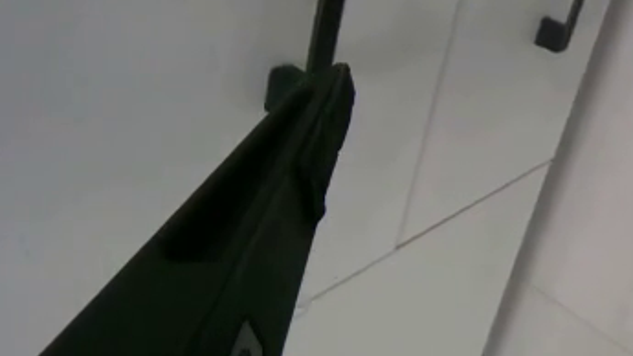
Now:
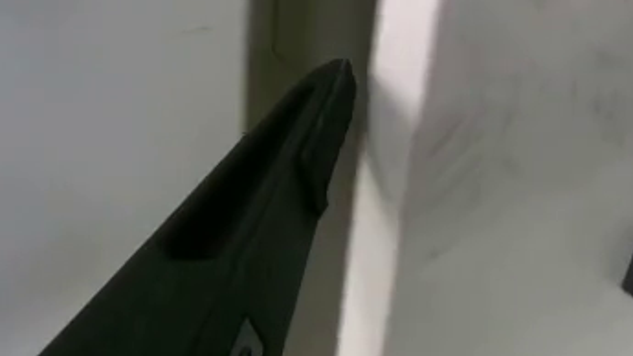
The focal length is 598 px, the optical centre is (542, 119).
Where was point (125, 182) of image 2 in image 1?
out of view
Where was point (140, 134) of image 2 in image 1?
out of view
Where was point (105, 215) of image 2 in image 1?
out of view
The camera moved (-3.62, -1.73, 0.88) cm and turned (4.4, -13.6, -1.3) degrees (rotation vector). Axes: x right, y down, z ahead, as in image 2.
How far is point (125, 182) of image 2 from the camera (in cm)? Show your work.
Same point in image 1: out of view, so can't triangulate
Depth ≈ 14.5 cm
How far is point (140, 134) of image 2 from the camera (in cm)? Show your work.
Same point in image 1: out of view, so can't triangulate
Depth ≈ 14.4 cm
